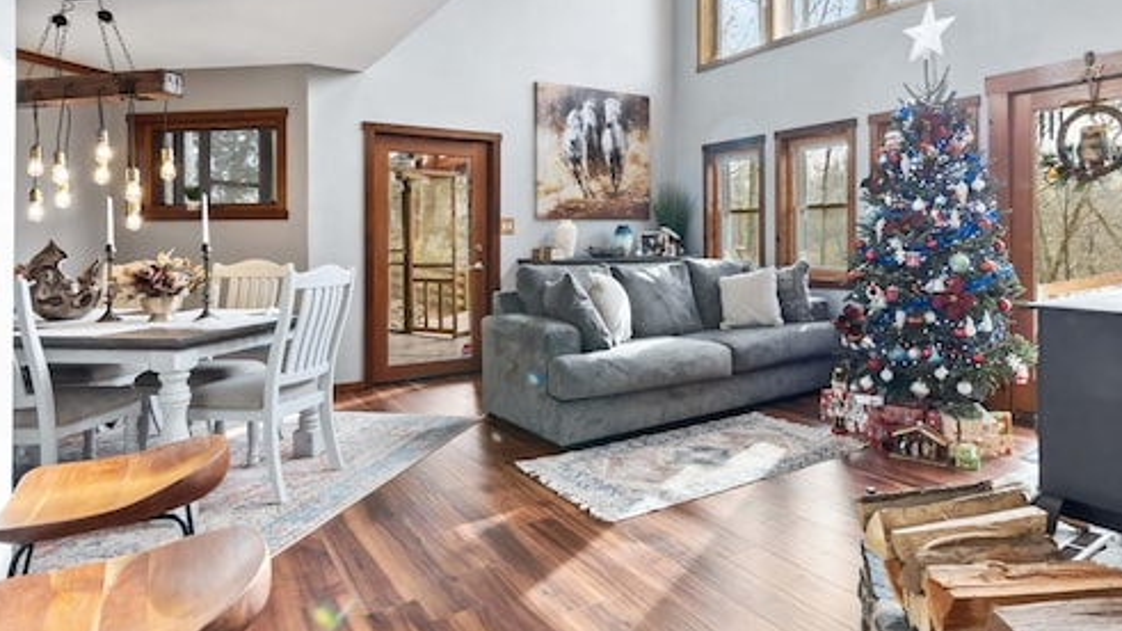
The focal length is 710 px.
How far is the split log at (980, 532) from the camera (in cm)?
158.4
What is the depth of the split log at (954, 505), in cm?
171.5
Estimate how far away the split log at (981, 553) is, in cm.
151.8
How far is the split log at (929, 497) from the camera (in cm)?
181.4
